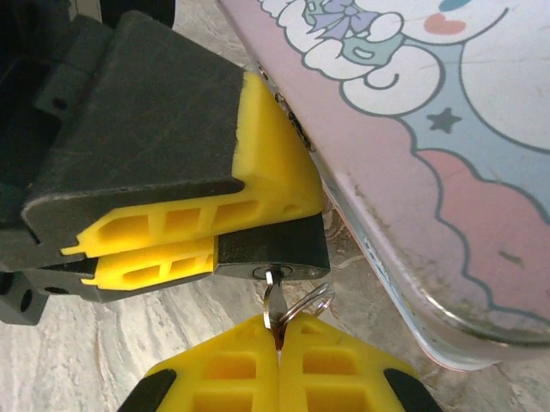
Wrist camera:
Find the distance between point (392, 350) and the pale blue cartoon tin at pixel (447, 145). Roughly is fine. Estimated: 0.08 meters.
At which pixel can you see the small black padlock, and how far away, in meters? (275, 249), 0.09 meters
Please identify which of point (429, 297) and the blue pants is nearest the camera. The camera can't see the blue pants from here.
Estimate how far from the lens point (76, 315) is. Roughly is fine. It's roughly 0.17 meters from the lens.
